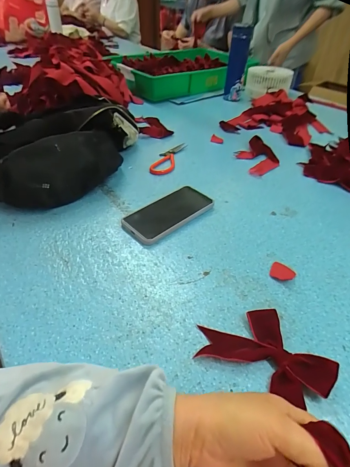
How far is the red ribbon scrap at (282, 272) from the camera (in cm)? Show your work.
Edges: (271, 266), (294, 278)
Real size across the line of sight ≈ 3.9 cm
Size in the image = √((294 − 271)² + (278 − 266)²) = 26 px
Focal length ≈ 280 px
Depth = focal length × real size / size in the image = 280 × 3.9 / 26 = 42.0 cm
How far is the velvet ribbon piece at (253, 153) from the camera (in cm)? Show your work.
Edges: (250, 138), (275, 168)
Real size across the line of sight ≈ 9.5 cm
Size in the image = √((275 − 250)² + (168 − 138)²) = 39 px
Depth = focal length × real size / size in the image = 280 × 9.5 / 39 = 68.2 cm
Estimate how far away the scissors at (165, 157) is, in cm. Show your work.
Edges: (182, 143), (156, 175)
Real size across the line of sight ≈ 10.0 cm
Size in the image = √((182 − 156)² + (175 − 143)²) = 41 px
Depth = focal length × real size / size in the image = 280 × 10.0 / 41 = 68.3 cm
